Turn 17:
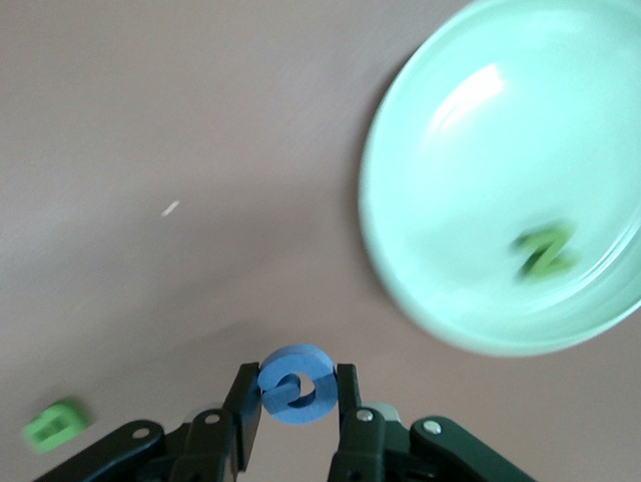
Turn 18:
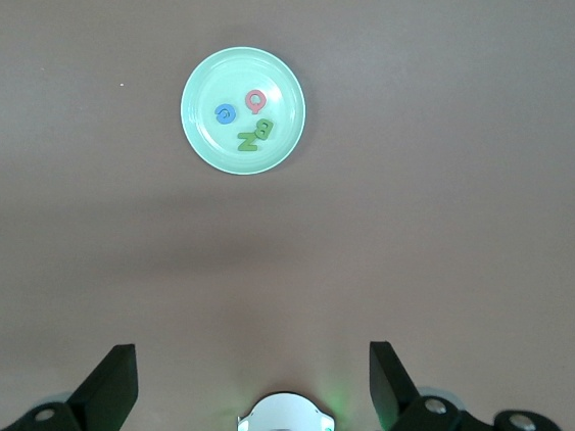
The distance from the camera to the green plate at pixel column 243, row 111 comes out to 25 in.
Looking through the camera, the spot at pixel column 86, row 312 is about 29 in away.
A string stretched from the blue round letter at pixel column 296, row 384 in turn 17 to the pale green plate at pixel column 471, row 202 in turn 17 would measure 6 in.
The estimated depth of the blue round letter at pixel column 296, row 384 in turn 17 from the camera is 6 in.
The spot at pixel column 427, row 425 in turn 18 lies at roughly 4 in from the camera.
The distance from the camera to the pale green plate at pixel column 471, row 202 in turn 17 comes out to 9 in.
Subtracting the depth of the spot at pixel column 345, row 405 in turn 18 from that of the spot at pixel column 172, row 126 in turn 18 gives -5 in.
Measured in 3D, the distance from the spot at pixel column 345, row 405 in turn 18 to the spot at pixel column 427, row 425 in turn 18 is 30 in.
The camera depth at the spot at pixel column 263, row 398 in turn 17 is 6 in.
